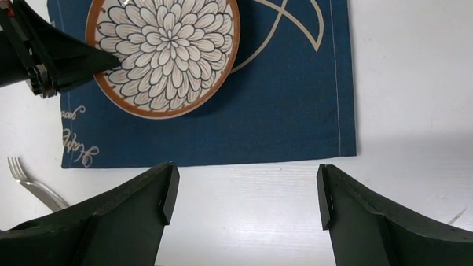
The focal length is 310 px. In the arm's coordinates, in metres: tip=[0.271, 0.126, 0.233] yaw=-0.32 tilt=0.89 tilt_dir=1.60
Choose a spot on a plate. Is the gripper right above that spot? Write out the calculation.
Plate: at (165, 13)
Where the gripper would land: (331, 139)
Offset right in the picture ≈ -0.213 m
Offset up in the picture ≈ 0.161 m
Picture right, in the arm's axes = (cos(yaw), sin(yaw)) = (cos(-0.32), sin(-0.32)) = (0.949, -0.315)
Picture up, in the arm's axes = (-sin(yaw), cos(yaw)) = (0.315, 0.949)
Move = offset right * picture right + offset up * picture up = -0.213 * (0.949, -0.315) + 0.161 * (0.315, 0.949) = (-0.151, 0.220) m
Goal = tip + move = (0.271, 0.126) + (-0.151, 0.220) = (0.120, 0.346) m
Length of the move = sqrt((-0.151)^2 + 0.220^2) = 0.267 m
Lined up (within 0.02 m)? 0.267 >= 0.02, so no
